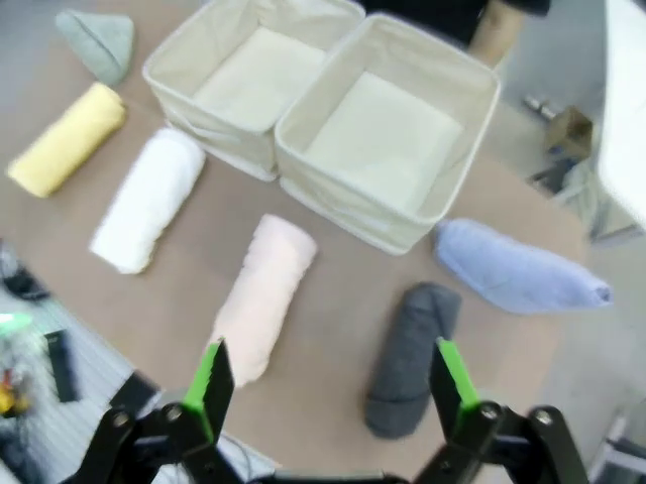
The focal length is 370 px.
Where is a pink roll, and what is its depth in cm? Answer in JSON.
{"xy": [260, 297], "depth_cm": 43.4}
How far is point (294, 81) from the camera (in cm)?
57.5
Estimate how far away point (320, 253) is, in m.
0.52
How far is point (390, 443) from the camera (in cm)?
47.2
